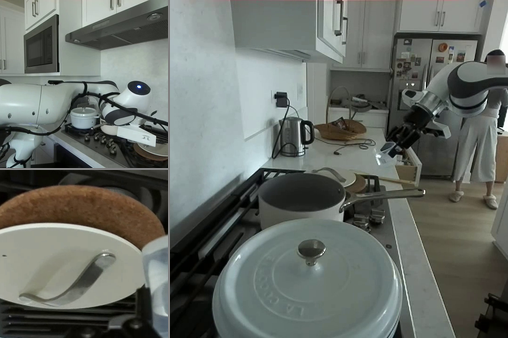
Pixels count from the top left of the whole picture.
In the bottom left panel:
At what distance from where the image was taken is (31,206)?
10.75 inches

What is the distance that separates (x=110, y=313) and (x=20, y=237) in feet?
0.910

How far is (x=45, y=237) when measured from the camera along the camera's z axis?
0.976 feet

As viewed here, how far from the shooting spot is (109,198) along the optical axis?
0.264 meters

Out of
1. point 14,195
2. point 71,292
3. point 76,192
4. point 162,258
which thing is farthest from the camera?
point 71,292

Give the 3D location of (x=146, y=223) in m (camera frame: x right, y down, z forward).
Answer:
(0.060, -0.029, 0.292)

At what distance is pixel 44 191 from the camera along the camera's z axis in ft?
0.861

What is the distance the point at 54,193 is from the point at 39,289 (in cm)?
16.5

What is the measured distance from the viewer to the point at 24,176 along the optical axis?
0.882ft

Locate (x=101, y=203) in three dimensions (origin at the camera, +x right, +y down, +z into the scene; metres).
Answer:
(0.016, -0.043, 0.268)

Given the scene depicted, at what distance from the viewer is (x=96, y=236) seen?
296mm

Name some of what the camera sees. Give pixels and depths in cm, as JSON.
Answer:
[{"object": "cork trivet", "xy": [83, 206], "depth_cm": 27.2}, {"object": "cream lid", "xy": [53, 264], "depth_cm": 34.2}]

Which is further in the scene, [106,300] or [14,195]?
[106,300]

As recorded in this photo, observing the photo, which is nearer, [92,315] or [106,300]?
[106,300]

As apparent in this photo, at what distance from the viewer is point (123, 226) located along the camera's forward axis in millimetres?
296

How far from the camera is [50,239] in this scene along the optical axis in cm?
30.0

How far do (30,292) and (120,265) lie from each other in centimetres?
12.8

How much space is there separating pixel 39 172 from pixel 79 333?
179mm
